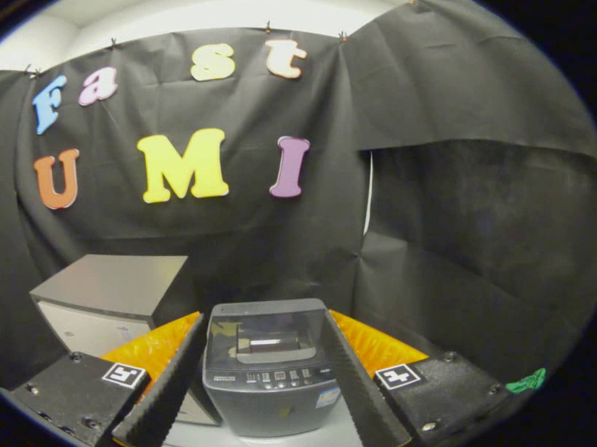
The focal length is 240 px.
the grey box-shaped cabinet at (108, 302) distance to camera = 0.248 metres
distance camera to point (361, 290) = 0.957 metres
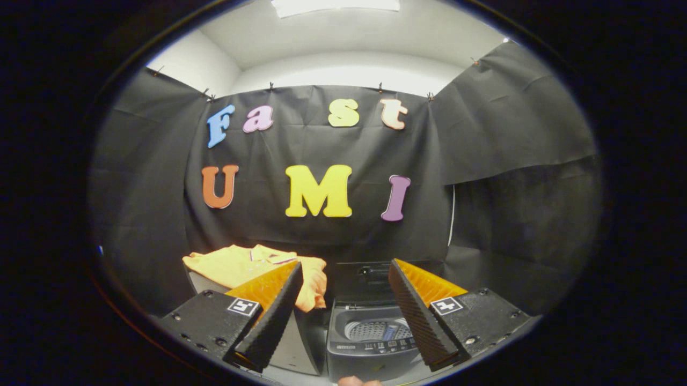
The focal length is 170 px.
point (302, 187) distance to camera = 0.922 metres
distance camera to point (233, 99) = 0.906 metres
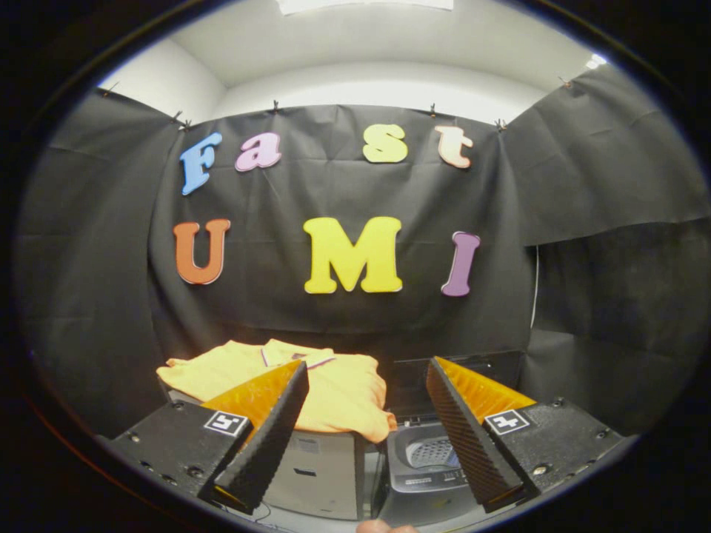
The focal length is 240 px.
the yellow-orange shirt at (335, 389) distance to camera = 0.360 metres
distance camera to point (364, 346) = 0.901 metres
